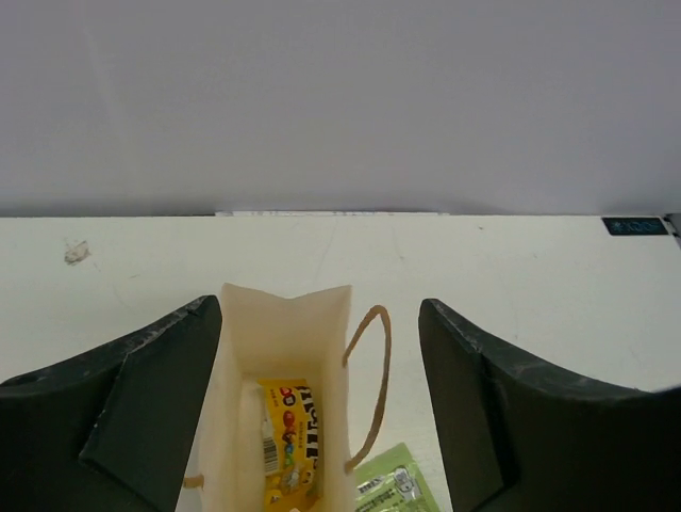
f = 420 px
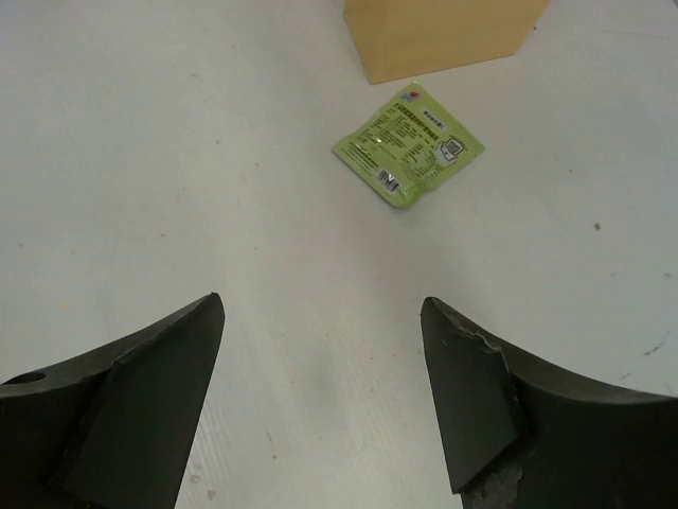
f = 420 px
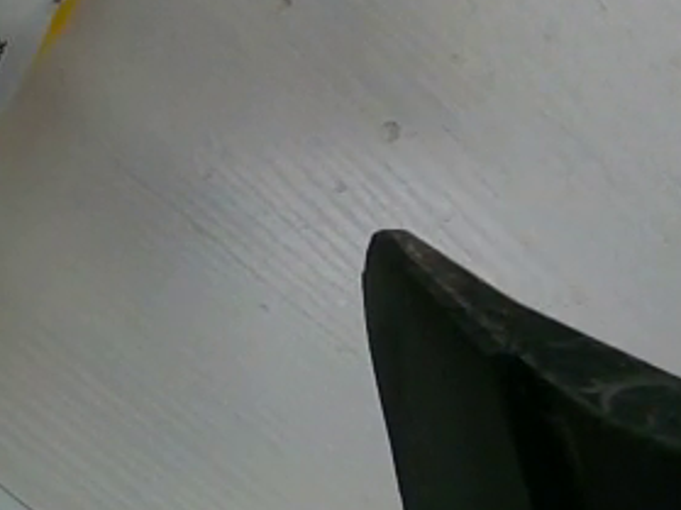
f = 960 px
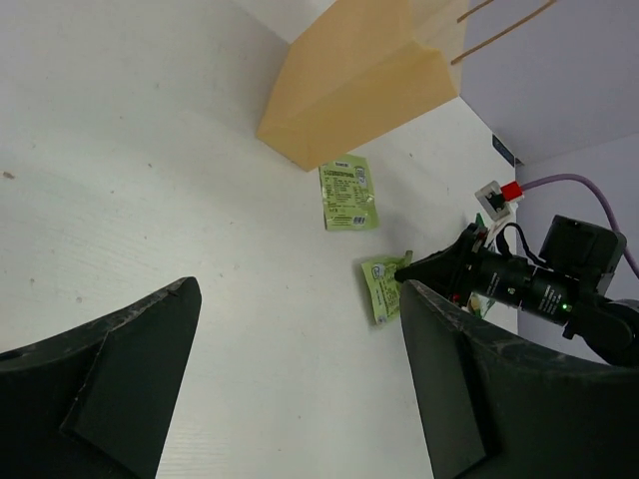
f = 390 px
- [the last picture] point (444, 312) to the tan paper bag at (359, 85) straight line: 0.285 m
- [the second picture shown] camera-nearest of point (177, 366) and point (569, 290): point (177, 366)
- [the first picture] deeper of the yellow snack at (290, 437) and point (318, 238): point (318, 238)
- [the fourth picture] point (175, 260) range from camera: 0.359 m
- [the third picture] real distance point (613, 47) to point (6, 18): 0.118 m
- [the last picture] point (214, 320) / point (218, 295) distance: 0.024 m
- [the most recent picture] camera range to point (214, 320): 0.374 m
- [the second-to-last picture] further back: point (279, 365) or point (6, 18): point (279, 365)
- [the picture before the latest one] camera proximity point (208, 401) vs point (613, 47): point (613, 47)
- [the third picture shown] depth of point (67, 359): 0.221 m
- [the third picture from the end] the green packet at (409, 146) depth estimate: 0.351 m
